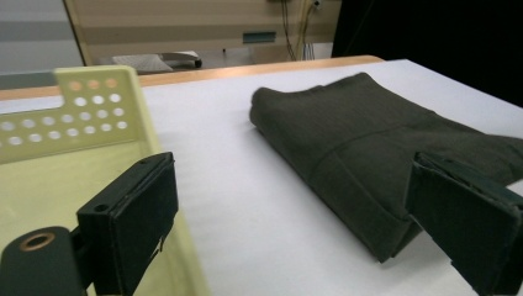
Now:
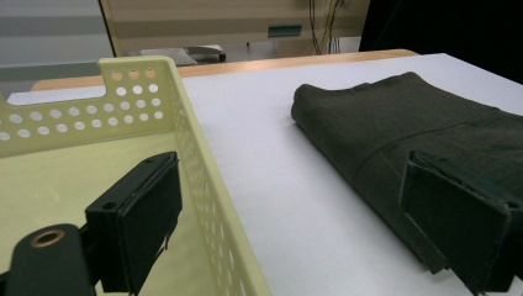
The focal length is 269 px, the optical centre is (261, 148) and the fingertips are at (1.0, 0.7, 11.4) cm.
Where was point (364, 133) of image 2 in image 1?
[318, 134]
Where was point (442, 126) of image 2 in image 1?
[387, 127]
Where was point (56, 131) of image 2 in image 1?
[8, 144]
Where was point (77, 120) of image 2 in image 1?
[32, 132]
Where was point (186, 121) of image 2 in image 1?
[145, 131]
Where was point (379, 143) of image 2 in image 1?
[332, 144]
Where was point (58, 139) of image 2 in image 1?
[11, 153]
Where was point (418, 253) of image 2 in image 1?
[369, 245]
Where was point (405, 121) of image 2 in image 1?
[355, 122]
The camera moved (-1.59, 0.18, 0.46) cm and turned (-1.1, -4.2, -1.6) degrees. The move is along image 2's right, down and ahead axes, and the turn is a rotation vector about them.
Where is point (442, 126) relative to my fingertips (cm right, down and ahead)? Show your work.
In image 1: (387, 127)
Lens distortion: too large to triangulate
Estimated depth ~ 27.4 cm
Right of the camera ~ 18.6 cm
Down from the camera ~ -2.3 cm
Offset = (right, down, depth) - fingertips = (18.6, -2.3, 27.4) - (1.0, 0.7, 11.4) = (17.6, -3.0, 16.0) cm
If I closed now, would that point be between the fingertips? no
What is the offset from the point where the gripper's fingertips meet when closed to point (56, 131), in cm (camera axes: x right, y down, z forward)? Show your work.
In image 1: (8, 144)
Lens distortion: small
Without the rotation = (8, 144) rotated by (1.1, 4.2, 1.6) degrees = (43, 133)
Shift in x = 43 - 56 = -13 px
Pixels from centre = 43 - 261 = -218 px
Depth = (focal length * move right - pixels from centre * move ahead) / shift = (269 * (-1.59) - (-218) * 0.46) / (-13) = (-427.71 - (-100.28)) / (-13) = -327.43 / (-13) = 25.2 cm
Right of the camera ~ -19.5 cm
Down from the camera ~ -1.6 cm
Offset = (right, down, depth) - fingertips = (-19.5, -1.6, 25.2) - (1.0, 0.7, 11.4) = (-20.5, -2.3, 13.8) cm
If I closed now, would that point be between the fingertips? no
